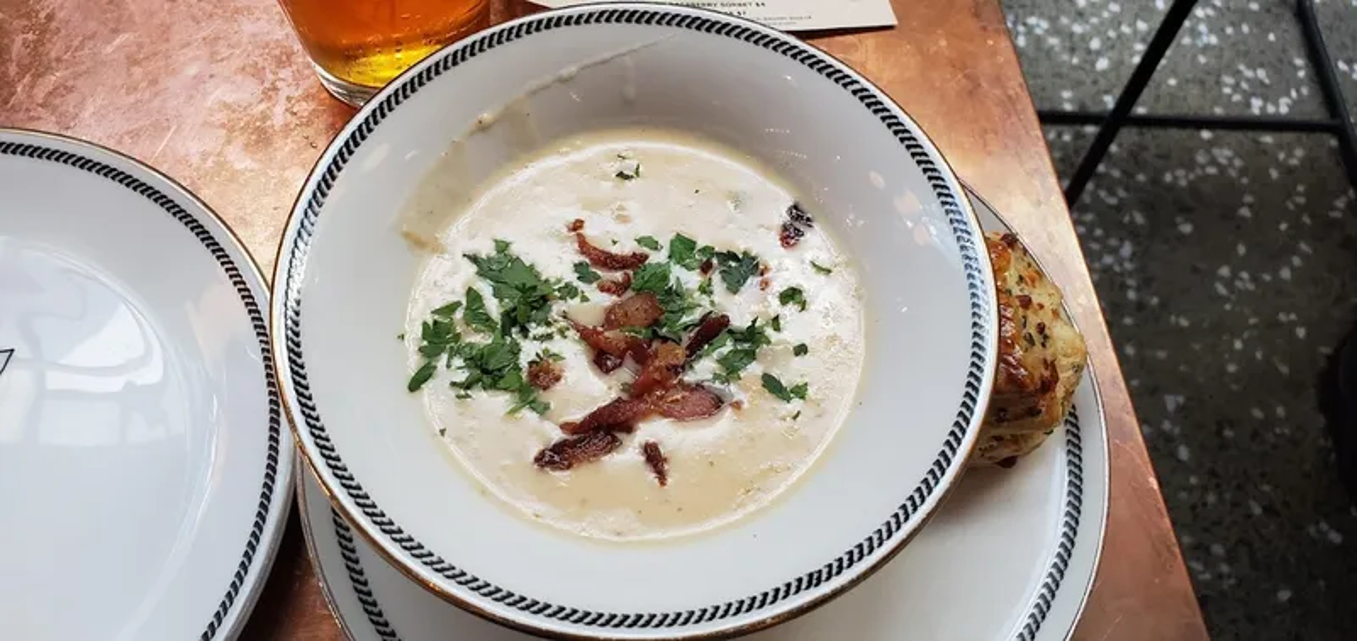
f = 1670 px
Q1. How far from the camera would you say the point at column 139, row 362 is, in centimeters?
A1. Looks like 57.1cm.

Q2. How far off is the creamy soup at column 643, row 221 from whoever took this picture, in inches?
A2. About 22.5in.

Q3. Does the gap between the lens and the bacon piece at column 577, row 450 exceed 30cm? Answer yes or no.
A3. yes

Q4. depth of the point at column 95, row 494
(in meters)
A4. About 0.544m from the camera.

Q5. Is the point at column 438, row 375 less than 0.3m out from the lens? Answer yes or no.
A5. no

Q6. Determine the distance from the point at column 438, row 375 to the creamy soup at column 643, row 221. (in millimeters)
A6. Estimated: 91mm.

